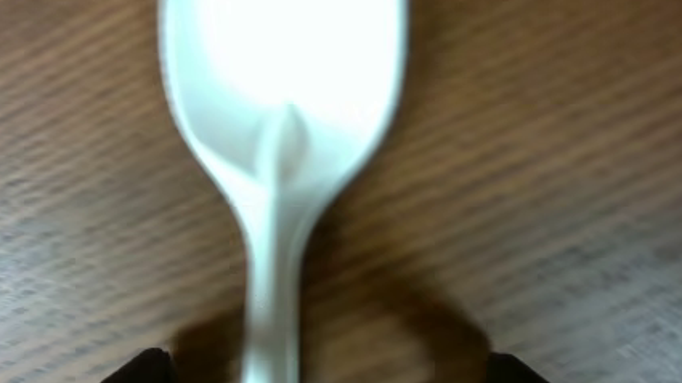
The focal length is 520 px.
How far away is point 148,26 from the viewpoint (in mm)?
94

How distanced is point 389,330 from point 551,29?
0.208 feet

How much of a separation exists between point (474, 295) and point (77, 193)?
77 mm

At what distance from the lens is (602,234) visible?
99 millimetres

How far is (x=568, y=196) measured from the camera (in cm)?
9.8

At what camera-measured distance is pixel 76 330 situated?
99 mm

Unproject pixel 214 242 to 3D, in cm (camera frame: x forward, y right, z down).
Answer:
(9.8, -2.4, 1.0)

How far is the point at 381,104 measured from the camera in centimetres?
8.7

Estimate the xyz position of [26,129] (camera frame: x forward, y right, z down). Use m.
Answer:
(0.095, -0.059, -0.012)

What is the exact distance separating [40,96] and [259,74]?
0.042m

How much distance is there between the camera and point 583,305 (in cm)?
10.0

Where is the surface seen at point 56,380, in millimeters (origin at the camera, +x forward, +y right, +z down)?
(100, -55, 37)

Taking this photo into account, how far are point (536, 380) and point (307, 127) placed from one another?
0.054 m

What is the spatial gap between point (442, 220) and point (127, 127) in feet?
0.200

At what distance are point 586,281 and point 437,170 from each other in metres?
0.035

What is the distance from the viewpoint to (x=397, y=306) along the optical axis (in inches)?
3.89

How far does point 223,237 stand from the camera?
3.85 inches

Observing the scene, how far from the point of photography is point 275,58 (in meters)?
0.088
